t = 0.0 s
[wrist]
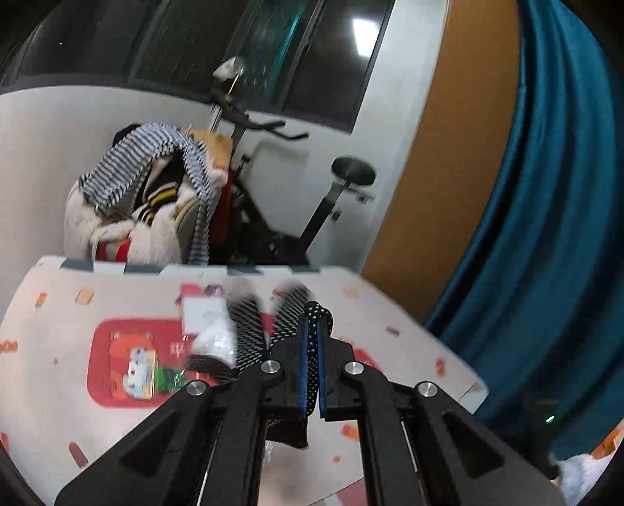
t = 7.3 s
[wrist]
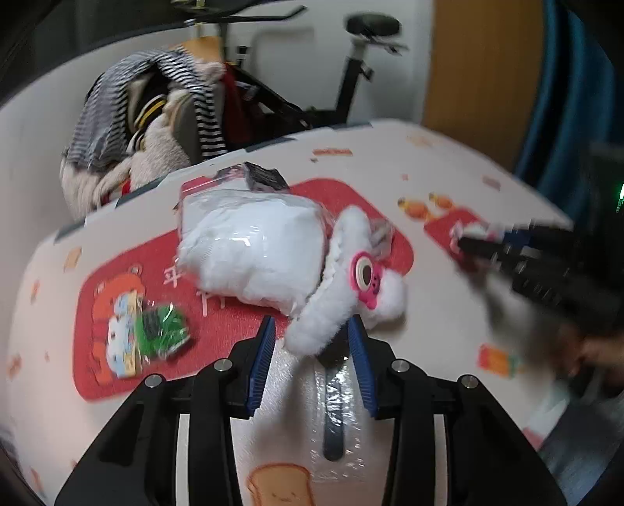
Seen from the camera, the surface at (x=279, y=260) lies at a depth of 15.6cm.
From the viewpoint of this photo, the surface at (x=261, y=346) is 8.7cm away.
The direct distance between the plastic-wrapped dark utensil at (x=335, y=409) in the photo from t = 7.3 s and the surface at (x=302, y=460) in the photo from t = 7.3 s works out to 4.2cm.
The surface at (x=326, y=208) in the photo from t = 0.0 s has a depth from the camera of 106.9cm.
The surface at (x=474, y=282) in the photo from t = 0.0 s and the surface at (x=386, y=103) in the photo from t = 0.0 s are 102.3cm apart.
